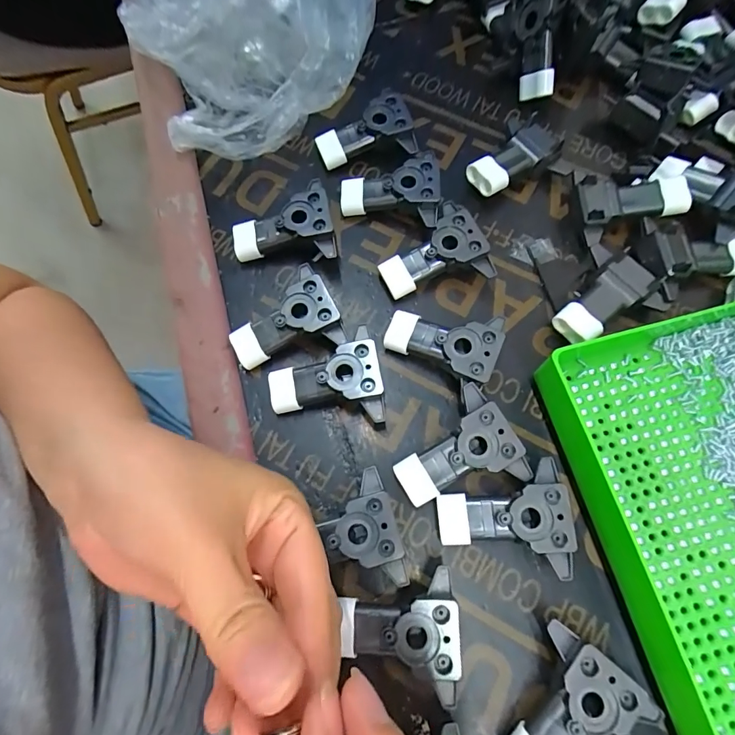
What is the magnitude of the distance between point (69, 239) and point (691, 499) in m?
1.70

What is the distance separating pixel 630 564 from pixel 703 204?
230 mm

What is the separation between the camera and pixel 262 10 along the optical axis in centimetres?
26.2

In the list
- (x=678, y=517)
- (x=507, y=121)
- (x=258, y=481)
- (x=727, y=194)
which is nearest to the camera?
(x=258, y=481)

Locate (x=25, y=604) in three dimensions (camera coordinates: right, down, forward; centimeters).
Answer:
(-14.7, 10.2, 17.8)

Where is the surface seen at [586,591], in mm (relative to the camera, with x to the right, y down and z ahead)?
(116, 119, 219)

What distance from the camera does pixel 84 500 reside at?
0.506 ft

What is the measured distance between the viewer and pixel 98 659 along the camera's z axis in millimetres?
217

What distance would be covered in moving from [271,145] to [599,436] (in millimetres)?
279

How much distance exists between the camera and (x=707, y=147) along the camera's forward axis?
0.29m

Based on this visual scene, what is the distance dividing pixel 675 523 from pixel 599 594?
0.181 feet

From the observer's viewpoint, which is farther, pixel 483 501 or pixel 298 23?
pixel 298 23

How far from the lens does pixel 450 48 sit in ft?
1.12

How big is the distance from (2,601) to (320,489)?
0.14 meters

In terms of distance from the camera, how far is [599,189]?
10.82 inches

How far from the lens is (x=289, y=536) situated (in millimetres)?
160

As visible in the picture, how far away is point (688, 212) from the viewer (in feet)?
0.88

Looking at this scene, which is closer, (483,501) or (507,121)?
(483,501)

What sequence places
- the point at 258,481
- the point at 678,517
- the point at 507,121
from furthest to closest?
the point at 507,121
the point at 678,517
the point at 258,481

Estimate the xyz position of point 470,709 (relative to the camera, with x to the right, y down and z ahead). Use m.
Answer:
(0.051, 0.170, 0.205)

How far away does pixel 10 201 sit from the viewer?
4.299 feet

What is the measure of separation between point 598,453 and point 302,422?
0.17 metres

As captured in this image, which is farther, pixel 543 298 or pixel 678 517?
pixel 543 298
